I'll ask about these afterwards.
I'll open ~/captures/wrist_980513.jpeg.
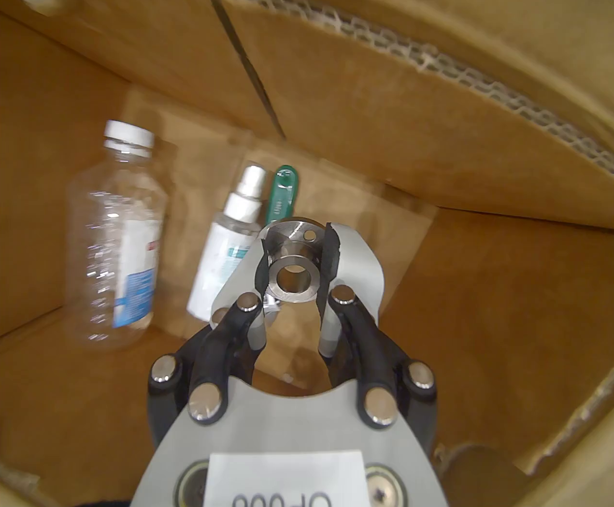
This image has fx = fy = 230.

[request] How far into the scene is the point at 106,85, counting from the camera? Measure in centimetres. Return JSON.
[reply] {"value_cm": 14}
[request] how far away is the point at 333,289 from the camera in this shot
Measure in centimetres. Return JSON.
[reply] {"value_cm": 9}
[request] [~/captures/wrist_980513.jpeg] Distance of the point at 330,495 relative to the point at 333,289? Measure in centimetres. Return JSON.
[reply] {"value_cm": 6}
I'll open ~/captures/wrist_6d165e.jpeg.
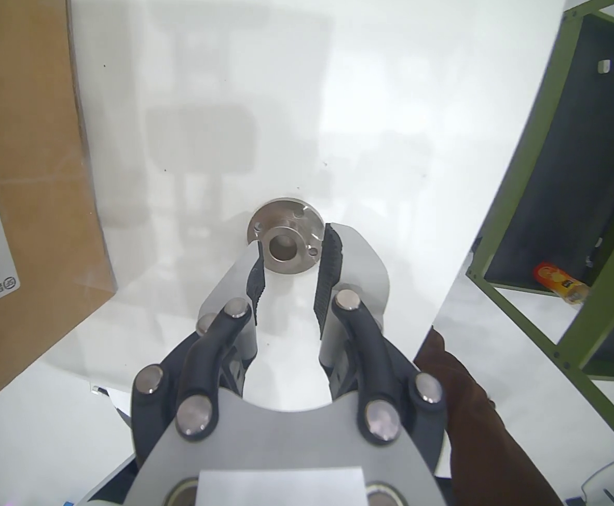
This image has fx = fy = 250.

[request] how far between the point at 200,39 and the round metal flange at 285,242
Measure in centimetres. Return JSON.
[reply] {"value_cm": 13}
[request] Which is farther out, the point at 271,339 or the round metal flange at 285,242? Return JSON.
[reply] {"value": "point at 271,339"}
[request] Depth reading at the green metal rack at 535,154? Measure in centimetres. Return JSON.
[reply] {"value_cm": 56}
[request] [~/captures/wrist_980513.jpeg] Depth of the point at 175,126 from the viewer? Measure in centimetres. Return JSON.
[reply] {"value_cm": 19}
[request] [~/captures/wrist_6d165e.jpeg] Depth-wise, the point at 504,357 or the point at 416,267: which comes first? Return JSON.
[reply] {"value": "point at 416,267"}
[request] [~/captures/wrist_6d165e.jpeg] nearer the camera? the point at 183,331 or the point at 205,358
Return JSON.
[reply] {"value": "point at 205,358"}
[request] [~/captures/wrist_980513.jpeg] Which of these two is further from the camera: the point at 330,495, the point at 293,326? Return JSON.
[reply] {"value": "point at 293,326"}
